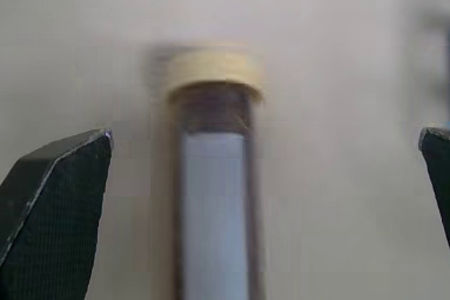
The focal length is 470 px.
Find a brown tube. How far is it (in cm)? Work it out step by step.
Position in the image: (219, 248)
Edge pixels: (175, 229), (260, 226)
Size in the image = √((260 − 175)² + (229 − 226)²) = 85 px
Real size ≈ 2.6 cm
Depth = focal length × real size / size in the image = 470 × 2.6 / 85 = 14.4 cm
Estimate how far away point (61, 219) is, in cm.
7.4
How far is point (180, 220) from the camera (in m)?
0.146
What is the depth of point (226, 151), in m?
0.149
